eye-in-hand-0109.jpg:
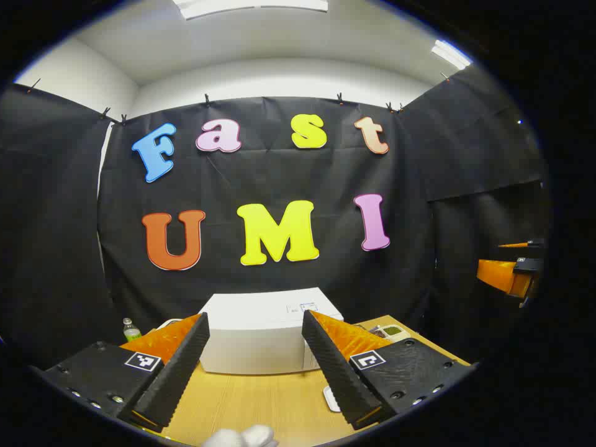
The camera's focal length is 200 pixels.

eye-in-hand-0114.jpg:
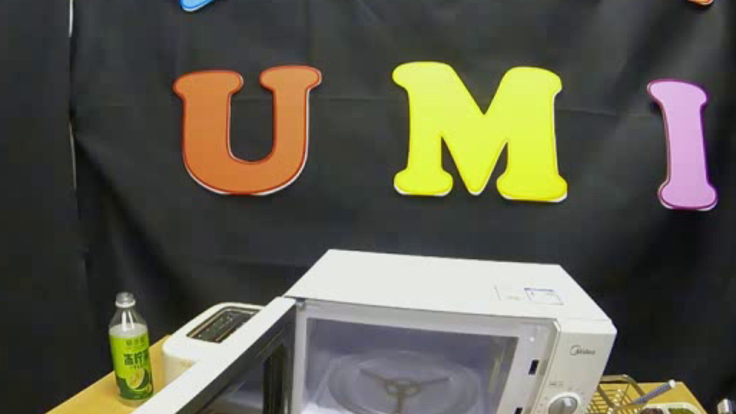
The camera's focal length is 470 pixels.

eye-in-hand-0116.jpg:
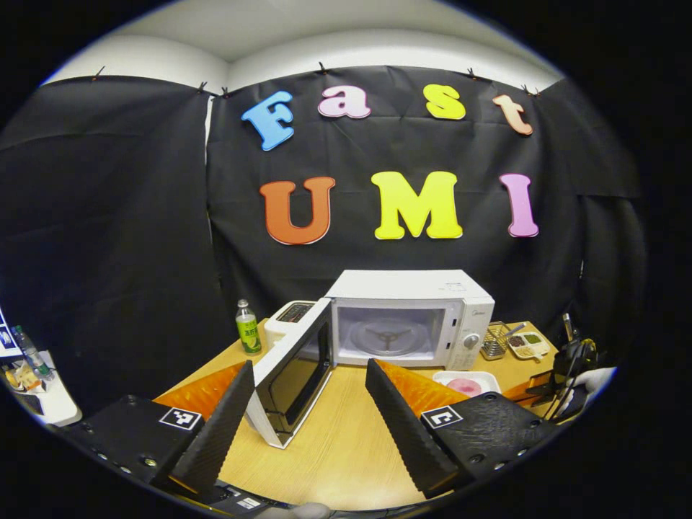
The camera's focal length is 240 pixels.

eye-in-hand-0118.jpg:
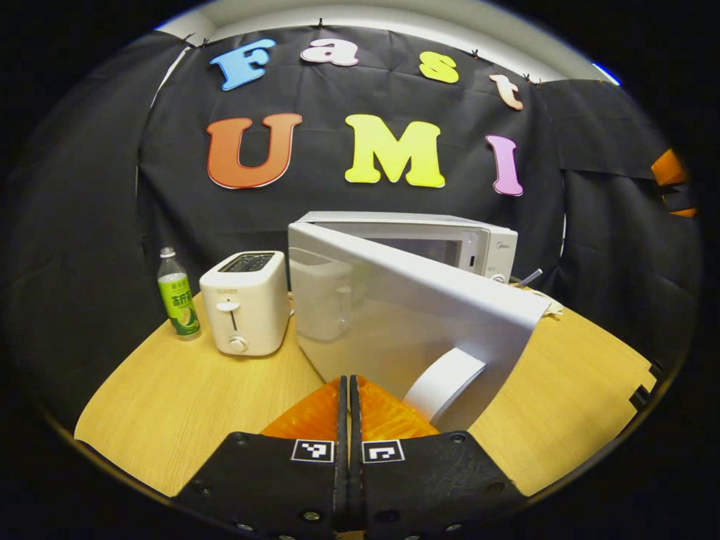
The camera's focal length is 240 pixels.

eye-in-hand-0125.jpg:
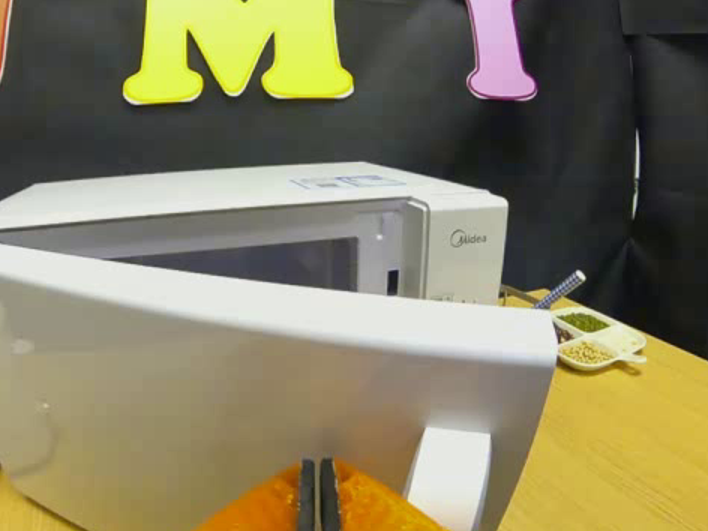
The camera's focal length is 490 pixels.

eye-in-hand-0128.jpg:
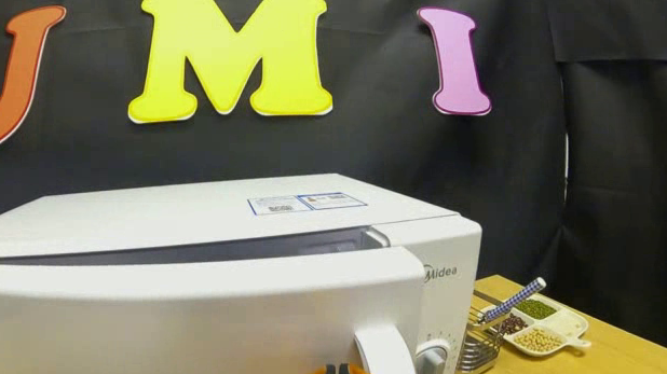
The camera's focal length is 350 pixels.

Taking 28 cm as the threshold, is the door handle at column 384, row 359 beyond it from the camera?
No
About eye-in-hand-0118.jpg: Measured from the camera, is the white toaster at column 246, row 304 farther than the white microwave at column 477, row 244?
No
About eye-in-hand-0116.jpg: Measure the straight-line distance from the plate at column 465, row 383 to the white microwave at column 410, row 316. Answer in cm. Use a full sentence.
The straight-line distance between the plate at column 465, row 383 and the white microwave at column 410, row 316 is 29.6 cm.
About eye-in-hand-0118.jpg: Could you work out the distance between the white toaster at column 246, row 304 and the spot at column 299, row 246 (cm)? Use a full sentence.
In the real scene, the white toaster at column 246, row 304 and the spot at column 299, row 246 are separated by 13.0 cm, point to point.
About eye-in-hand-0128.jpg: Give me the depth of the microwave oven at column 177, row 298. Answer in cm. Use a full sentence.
The microwave oven at column 177, row 298 has a depth from the camera of 11.1 cm.
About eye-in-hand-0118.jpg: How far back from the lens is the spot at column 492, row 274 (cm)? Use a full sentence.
Looking through the camera, the spot at column 492, row 274 is about 37.3 cm away.
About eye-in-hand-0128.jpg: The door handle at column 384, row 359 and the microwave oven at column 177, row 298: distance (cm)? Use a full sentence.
The estimated distance from the microwave oven at column 177, row 298 to the door handle at column 384, row 359 is 8.5 cm.
